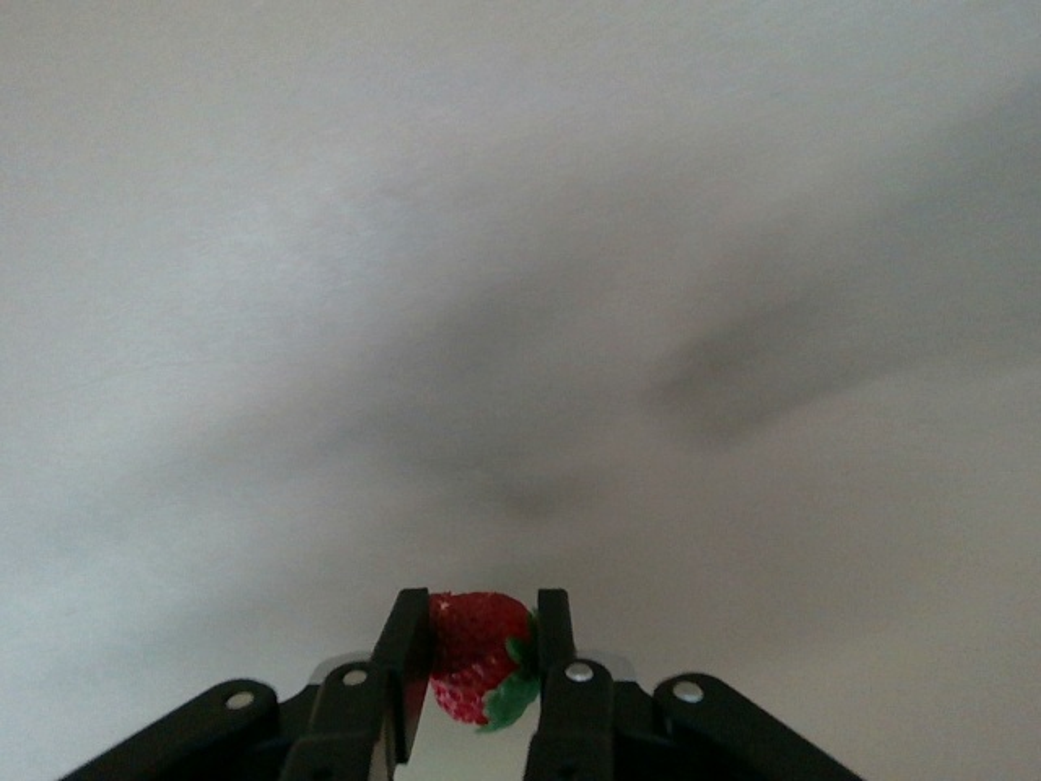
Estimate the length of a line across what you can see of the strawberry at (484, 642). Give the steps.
True span ≈ 3.3 cm
Endpoints: (484, 593), (484, 731)
Span in pixels = 731 - 593 = 138 px
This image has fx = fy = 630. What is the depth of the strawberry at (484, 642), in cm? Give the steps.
Depth = focal length * true span / span in pixels = 630 * 3.3 / 138 = 15.1 cm
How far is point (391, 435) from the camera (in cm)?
27.2
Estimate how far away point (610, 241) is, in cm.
21.7
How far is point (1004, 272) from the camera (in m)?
0.193
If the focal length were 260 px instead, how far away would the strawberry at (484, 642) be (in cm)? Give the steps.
Depth = focal length * true span / span in pixels = 260 * 3.3 / 138 = 6.2 cm
